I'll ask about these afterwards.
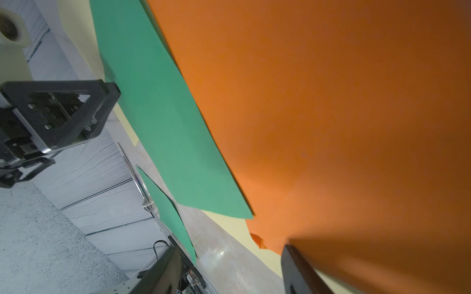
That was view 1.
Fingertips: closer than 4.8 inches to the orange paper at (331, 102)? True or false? True.
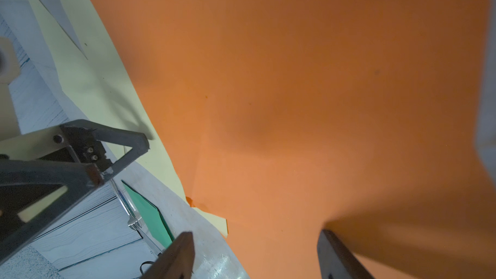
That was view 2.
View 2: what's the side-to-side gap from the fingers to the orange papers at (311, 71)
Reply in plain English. The side-to-side move that centers the gripper on the orange papers at (311, 71) is 0.7 inches right.
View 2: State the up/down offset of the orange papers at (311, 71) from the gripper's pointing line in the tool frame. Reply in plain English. The end-effector-frame vertical offset from the gripper line to the orange papers at (311, 71) comes out to 3.0 inches up.
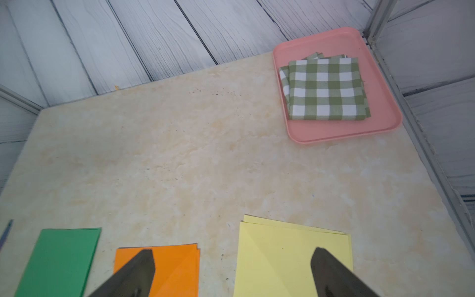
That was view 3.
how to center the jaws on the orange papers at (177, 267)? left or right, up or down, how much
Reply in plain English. For a straight-on approach to the orange papers at (177, 267), shift the end effector 4.5 inches left and 9.5 inches down.
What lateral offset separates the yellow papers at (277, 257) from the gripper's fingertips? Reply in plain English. Lining my fingers up with the yellow papers at (277, 257) takes a sideways move of 3.0 inches right.
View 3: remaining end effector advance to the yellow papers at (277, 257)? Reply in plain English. The remaining forward travel before the fingers are even with the yellow papers at (277, 257) is 5.1 inches.
